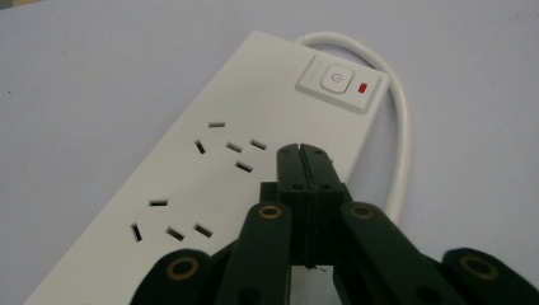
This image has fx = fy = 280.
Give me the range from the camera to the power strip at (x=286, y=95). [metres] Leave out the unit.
0.141
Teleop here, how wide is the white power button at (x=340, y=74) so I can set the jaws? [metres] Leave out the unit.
0.013
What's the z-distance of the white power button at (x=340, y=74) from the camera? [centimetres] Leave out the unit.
14.4
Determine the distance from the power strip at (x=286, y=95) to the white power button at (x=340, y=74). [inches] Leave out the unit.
1.2
